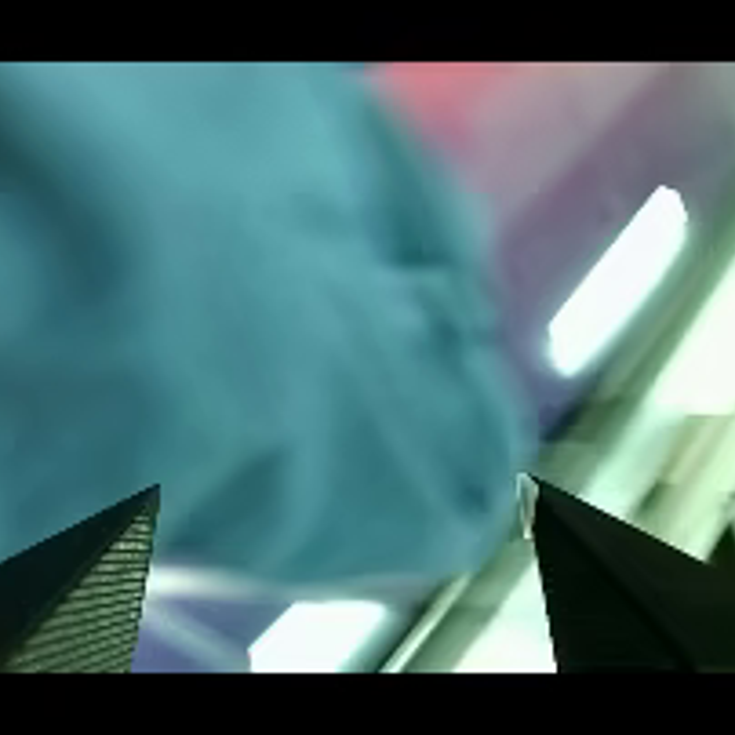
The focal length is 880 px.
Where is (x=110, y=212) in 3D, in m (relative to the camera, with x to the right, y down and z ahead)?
(-0.103, -0.062, 0.349)

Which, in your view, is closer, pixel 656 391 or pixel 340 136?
pixel 340 136

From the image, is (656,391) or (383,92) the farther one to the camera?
(656,391)

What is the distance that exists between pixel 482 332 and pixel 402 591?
0.152 m

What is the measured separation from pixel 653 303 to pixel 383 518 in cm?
27.4

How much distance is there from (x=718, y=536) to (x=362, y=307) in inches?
14.05

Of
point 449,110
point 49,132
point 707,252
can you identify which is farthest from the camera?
point 707,252

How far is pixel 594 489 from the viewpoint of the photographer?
0.559 m

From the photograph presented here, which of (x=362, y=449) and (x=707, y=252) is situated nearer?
(x=362, y=449)

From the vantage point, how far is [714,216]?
66.3 centimetres

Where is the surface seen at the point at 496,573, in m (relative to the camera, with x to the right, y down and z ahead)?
(0.076, 0.122, 0.519)

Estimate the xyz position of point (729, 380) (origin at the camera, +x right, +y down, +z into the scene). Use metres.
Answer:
(0.276, 0.010, 0.676)

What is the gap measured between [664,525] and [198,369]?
0.382 meters

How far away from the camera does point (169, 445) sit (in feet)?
1.227

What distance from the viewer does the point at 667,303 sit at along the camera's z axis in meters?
0.629

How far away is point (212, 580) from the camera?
1.293 feet

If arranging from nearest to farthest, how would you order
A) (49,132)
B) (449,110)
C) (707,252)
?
1. (49,132)
2. (449,110)
3. (707,252)

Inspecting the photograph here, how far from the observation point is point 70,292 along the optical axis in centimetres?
34.0

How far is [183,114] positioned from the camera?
0.367m

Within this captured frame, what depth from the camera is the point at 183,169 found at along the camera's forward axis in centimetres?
36.9

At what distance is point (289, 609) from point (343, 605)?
36 mm

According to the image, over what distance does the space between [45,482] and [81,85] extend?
0.511 ft

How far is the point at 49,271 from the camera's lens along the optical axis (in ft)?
1.096
